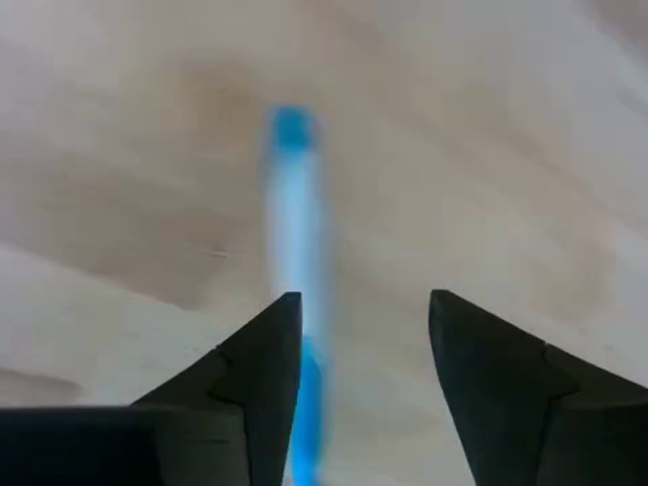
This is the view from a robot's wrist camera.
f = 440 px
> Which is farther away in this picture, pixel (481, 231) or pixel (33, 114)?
Pixel (481, 231)
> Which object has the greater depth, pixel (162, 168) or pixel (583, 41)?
Pixel (583, 41)
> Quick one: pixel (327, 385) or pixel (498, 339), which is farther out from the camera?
Pixel (327, 385)
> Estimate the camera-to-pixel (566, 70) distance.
5.5 in
